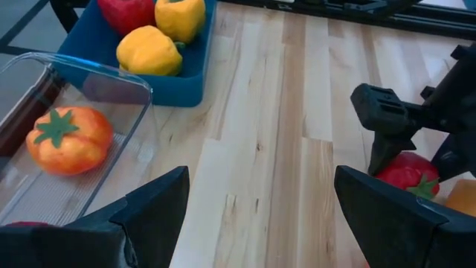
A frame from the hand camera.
Suppose you trimmed away the right half of the picture. Would most of the blue basket at (91, 42) remain? -> yes
Assuming x increases rightward, does the orange tomato at (70, 137) have a smaller x-coordinate than the image's centre pixel? -> yes
